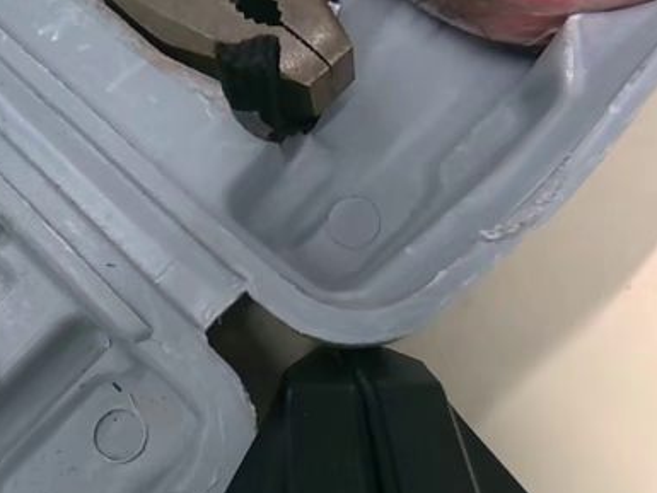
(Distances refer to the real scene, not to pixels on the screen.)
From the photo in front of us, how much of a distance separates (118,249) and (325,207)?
0.034m

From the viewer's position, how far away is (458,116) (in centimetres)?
11.2

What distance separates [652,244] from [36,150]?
3.83 inches

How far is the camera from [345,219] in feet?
0.344

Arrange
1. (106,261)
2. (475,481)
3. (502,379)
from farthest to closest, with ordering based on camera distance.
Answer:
(502,379) → (106,261) → (475,481)

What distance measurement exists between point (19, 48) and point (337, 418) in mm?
71

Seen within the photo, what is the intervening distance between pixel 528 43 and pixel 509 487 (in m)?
0.074

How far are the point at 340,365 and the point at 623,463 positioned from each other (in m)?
0.049

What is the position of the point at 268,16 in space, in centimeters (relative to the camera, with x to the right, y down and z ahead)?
(-0.9, -3.3, 9.9)

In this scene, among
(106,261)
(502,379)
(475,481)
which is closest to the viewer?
(475,481)

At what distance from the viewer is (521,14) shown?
107 millimetres

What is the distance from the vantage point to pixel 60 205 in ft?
0.292

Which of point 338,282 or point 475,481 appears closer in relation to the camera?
point 475,481

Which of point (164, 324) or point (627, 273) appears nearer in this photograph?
point (164, 324)

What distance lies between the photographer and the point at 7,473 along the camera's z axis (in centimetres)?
9.3

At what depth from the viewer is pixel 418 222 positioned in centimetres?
10.1

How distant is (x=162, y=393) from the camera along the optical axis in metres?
0.094

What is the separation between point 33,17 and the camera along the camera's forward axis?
101 mm

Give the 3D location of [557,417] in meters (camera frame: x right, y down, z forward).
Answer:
(0.036, 0.027, 0.105)

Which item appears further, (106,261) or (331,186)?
(331,186)

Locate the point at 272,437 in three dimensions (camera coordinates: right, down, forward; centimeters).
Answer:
(-0.6, 2.2, 7.5)

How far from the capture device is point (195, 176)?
0.093 m

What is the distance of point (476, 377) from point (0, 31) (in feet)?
0.296
